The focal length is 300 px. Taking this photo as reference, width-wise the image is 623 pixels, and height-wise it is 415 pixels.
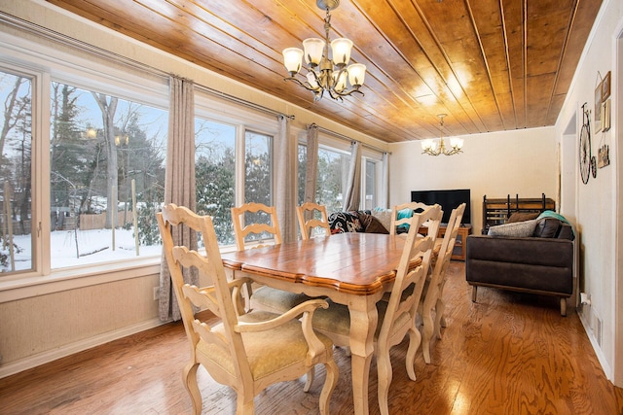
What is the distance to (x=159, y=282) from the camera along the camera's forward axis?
2576 mm

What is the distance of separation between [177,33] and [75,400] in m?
2.50

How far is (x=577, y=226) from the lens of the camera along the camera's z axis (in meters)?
3.06

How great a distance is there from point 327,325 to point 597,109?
96.0 inches

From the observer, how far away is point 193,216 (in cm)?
101

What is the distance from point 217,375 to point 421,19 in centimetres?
249

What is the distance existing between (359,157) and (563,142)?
9.32ft

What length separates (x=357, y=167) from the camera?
16.7ft

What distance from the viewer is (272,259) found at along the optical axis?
1.68m

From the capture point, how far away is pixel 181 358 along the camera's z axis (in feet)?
6.73

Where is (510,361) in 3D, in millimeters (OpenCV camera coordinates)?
(1342, 1037, 2016)

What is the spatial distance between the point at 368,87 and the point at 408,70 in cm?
53

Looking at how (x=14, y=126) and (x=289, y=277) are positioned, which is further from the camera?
(x=14, y=126)

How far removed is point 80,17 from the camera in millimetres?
2086

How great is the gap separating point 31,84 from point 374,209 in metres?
4.95

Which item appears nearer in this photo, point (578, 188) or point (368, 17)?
point (368, 17)

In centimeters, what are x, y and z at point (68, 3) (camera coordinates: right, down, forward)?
(-159, -133, 195)

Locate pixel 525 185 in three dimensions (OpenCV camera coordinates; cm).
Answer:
(383, -40, 536)

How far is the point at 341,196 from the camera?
17.5 ft

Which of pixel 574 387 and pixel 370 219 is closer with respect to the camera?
pixel 574 387

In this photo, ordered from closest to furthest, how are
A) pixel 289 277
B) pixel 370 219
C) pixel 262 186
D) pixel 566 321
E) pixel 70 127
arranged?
pixel 289 277, pixel 70 127, pixel 566 321, pixel 262 186, pixel 370 219

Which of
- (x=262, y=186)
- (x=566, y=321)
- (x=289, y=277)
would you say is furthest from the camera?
(x=262, y=186)

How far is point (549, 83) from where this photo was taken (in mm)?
3271
